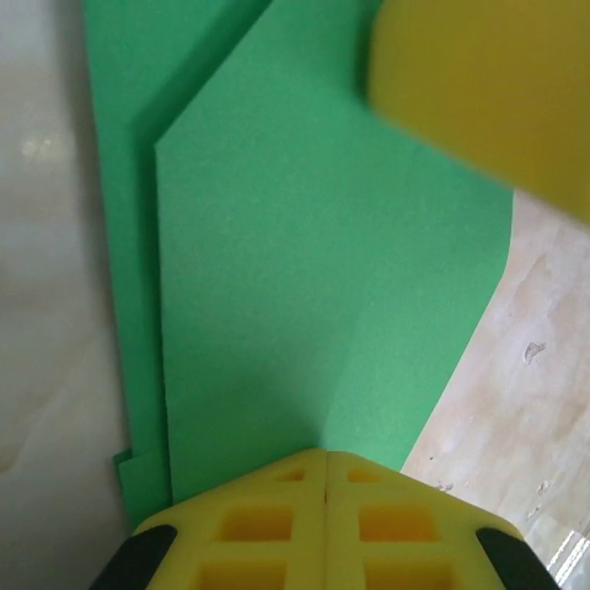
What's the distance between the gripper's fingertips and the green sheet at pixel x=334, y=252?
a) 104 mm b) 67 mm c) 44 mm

c)

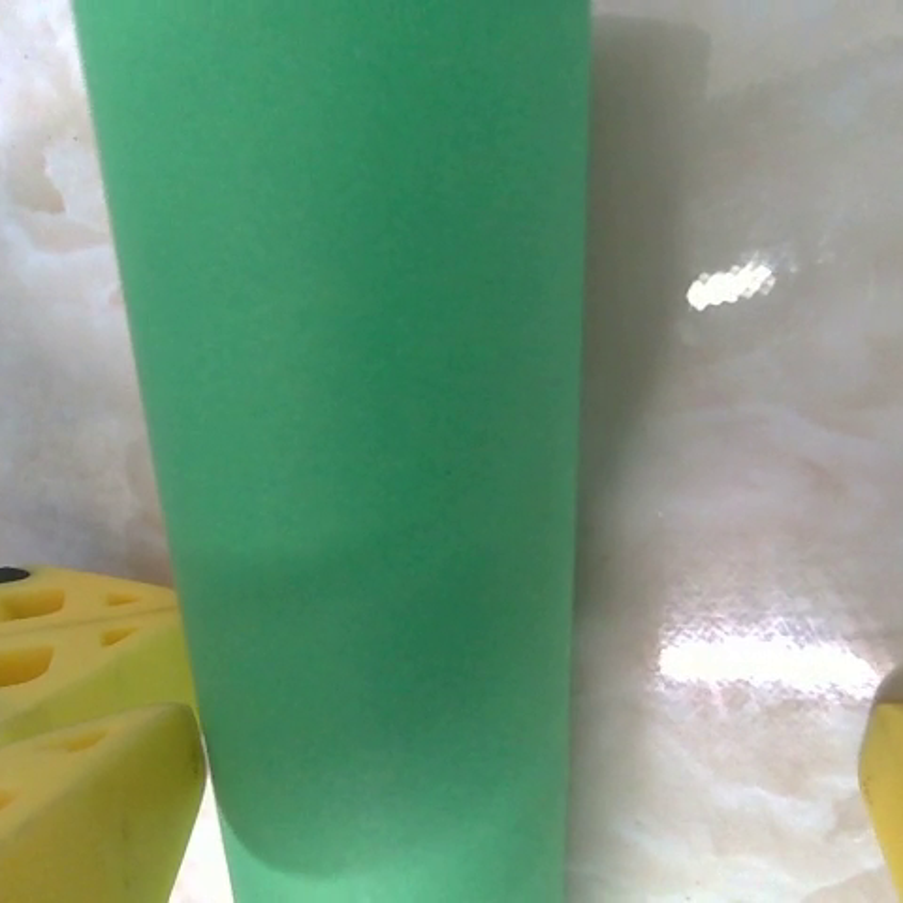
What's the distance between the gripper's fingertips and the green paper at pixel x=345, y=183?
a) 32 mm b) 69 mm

b)

